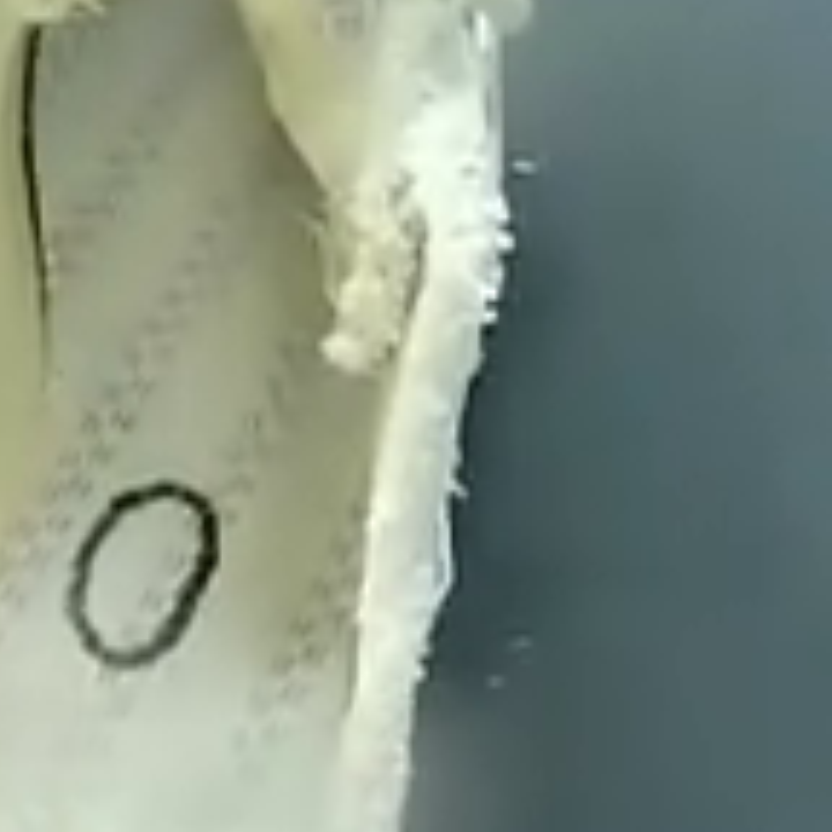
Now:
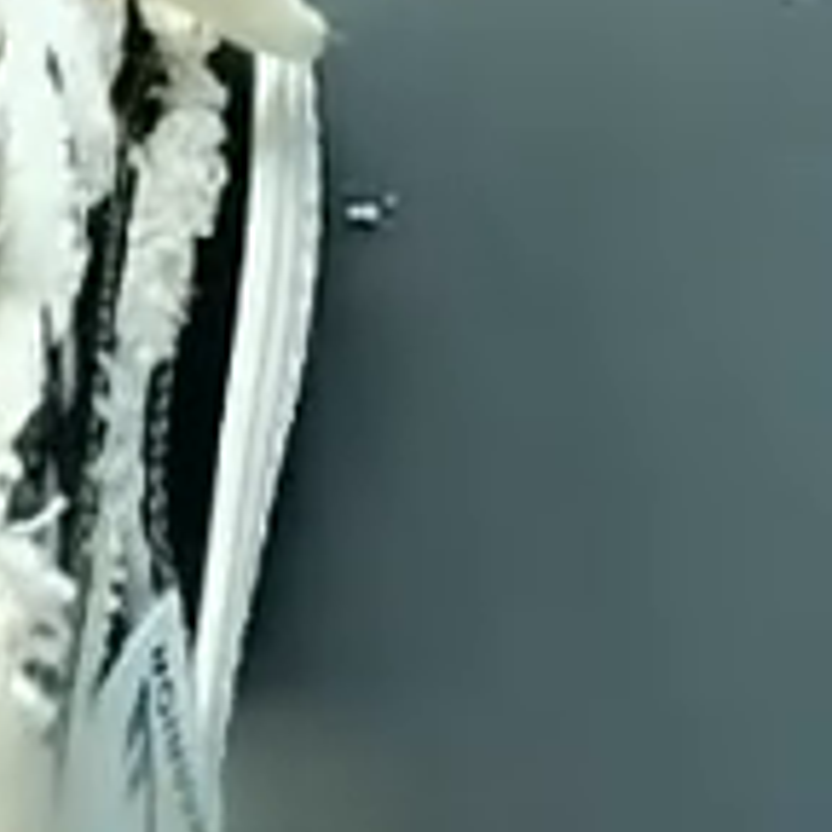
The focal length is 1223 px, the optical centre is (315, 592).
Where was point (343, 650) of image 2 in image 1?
[510, 489]
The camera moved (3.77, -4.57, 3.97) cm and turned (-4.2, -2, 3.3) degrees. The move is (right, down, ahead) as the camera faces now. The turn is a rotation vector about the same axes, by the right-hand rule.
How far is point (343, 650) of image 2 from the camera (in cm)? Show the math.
In image 1: (510, 489)
Lens distortion: small
Without the rotation = (510, 489) rotated by (4.2, 2, -3.3) degrees = (547, 385)
Shift in y = 385 − 650 = -265 px
Pixels from centre = 385 − 592 = -207 px
Depth = (focal length × move down − pixels from centre × move ahead) ÷ shift = (1223 × (-4.57) − (-207) × 3.97) ÷ (-265) = (-5589.11 − (-821.79)) ÷ (-265) = -4767.32 ÷ (-265) = 18.0 cm
